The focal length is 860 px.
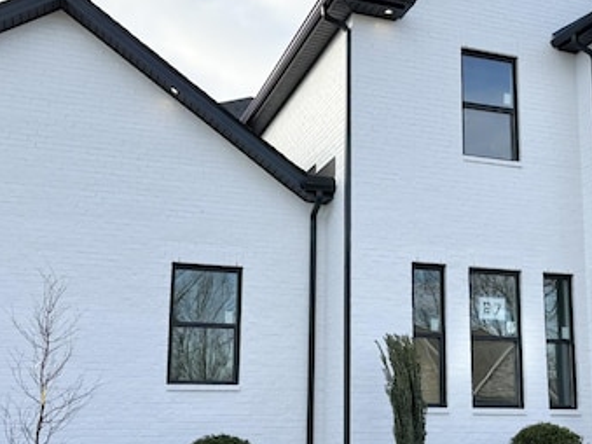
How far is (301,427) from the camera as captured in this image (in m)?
11.3

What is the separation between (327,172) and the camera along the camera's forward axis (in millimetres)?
12893

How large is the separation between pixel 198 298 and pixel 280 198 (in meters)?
1.80

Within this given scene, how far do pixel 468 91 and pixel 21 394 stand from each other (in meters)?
7.33

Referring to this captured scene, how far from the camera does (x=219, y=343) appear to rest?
11400 mm

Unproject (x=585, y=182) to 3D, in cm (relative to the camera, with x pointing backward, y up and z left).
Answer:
(-1238, 58, -427)

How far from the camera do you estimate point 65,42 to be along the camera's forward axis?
11.6m

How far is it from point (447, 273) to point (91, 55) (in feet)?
18.2

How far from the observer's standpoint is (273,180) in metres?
12.0

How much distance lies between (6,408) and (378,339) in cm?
459

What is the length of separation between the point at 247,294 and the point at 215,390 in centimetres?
135

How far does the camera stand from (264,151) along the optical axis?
465 inches

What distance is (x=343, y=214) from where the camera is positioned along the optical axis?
37.9ft

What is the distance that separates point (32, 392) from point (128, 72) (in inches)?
170

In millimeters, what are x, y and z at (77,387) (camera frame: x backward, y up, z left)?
(-10673, -2029, 2660)

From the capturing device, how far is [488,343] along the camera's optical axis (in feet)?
38.4

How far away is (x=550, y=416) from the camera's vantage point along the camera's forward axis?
11.5 m

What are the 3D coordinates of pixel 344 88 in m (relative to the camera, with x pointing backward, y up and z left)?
(-12.00, 1.84, -0.69)
